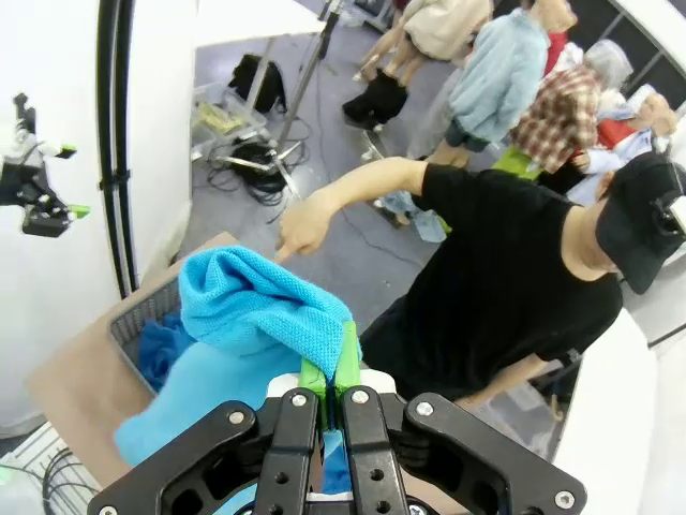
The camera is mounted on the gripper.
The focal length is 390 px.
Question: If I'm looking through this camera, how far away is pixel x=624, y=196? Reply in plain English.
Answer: It's roughly 0.438 m from the lens.

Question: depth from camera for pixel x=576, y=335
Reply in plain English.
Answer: Pixel x=576, y=335 sits about 0.672 m away.

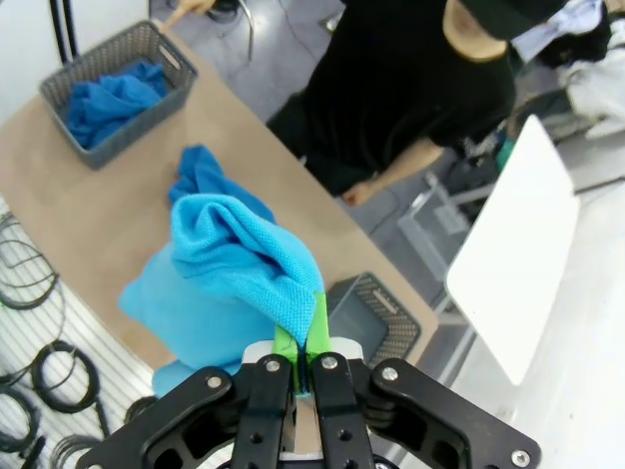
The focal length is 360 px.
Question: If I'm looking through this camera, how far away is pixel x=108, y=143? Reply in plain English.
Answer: It's roughly 0.613 m from the lens.

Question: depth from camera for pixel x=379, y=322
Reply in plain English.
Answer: Pixel x=379, y=322 sits about 0.934 m away.

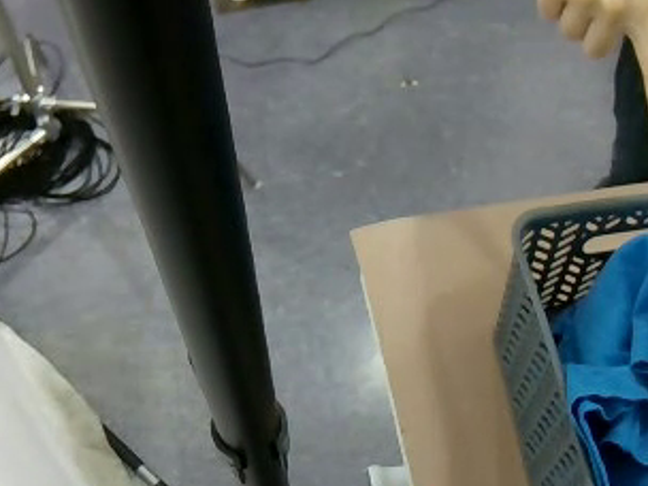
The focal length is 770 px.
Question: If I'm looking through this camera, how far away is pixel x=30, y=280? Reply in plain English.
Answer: It's roughly 1.665 m from the lens.

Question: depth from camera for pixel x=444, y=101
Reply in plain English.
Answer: Pixel x=444, y=101 sits about 1.940 m away.

